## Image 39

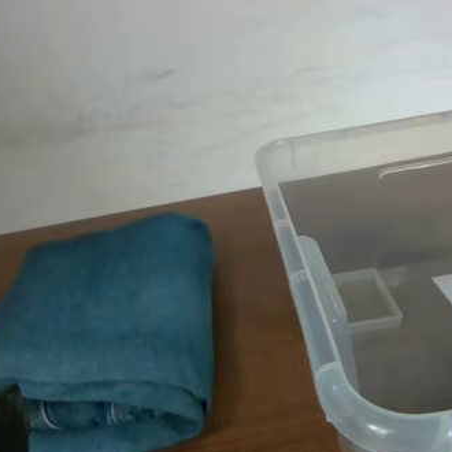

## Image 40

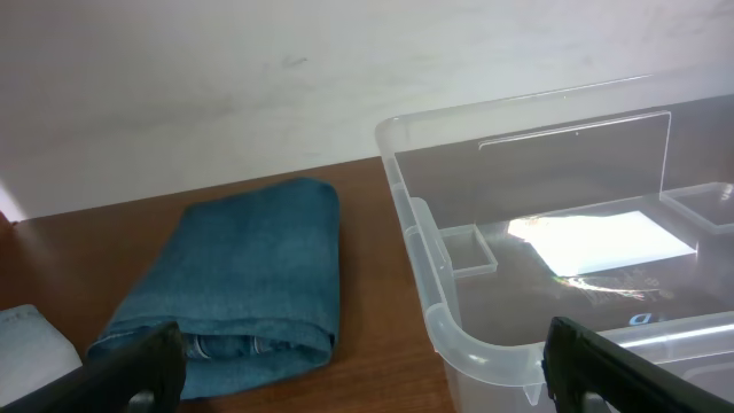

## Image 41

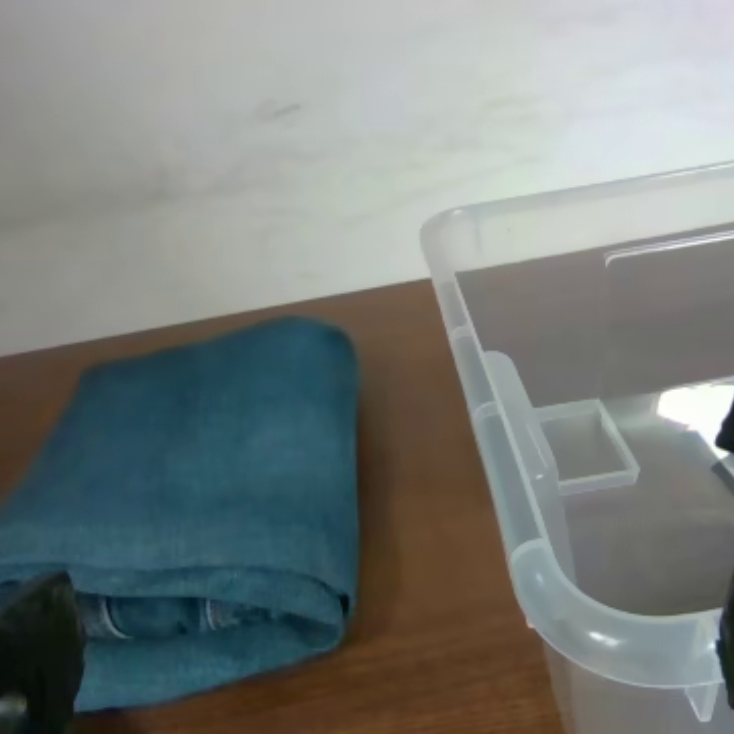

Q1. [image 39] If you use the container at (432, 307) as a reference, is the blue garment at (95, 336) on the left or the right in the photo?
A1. left

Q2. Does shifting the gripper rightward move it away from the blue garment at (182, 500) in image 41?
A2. yep

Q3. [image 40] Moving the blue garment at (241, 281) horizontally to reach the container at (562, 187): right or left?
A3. right

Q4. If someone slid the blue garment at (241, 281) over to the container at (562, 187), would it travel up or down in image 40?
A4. up

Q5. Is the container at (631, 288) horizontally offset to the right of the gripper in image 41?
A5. yep

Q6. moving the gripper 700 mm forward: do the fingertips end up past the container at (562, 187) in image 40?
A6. yep

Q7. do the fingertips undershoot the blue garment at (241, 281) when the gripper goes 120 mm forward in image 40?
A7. yep

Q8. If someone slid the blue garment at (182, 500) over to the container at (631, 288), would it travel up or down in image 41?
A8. up

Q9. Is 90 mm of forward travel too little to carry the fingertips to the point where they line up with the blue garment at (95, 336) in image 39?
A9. yep

